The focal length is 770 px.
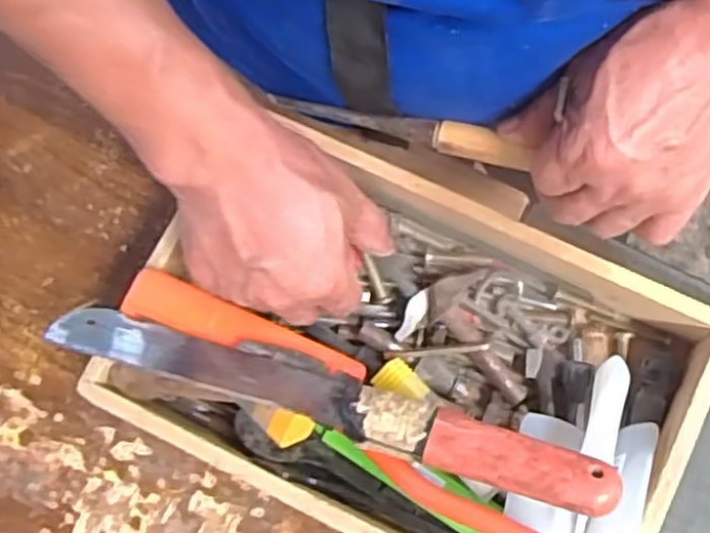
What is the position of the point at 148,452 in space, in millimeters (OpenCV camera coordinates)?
(-127, 119, 508)

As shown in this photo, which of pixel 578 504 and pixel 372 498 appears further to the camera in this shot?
pixel 372 498

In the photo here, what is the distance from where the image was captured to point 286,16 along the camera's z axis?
0.372m

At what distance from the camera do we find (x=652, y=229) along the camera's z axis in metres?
0.388

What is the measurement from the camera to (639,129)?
338mm

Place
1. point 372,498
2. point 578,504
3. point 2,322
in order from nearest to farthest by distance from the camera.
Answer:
point 578,504
point 372,498
point 2,322

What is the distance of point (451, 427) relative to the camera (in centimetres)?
38.2

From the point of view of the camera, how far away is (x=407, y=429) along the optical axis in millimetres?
380

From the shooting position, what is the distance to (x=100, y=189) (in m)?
0.565

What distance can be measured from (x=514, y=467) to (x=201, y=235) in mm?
197

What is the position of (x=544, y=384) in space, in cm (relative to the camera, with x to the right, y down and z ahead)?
(11.8, 7.3, 45.6)

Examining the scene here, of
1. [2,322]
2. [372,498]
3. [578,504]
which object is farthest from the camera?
[2,322]

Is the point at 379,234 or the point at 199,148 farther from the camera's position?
the point at 379,234

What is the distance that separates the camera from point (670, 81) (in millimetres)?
333

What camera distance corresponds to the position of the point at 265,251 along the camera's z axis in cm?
39.9

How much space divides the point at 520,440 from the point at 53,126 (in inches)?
16.08

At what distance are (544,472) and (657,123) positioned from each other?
17.6cm

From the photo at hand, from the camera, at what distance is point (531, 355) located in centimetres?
45.8

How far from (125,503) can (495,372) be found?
0.814 ft

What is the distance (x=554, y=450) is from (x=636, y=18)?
212mm

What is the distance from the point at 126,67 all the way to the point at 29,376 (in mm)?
267

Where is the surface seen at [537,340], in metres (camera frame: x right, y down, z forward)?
(0.115, 0.046, 0.465)
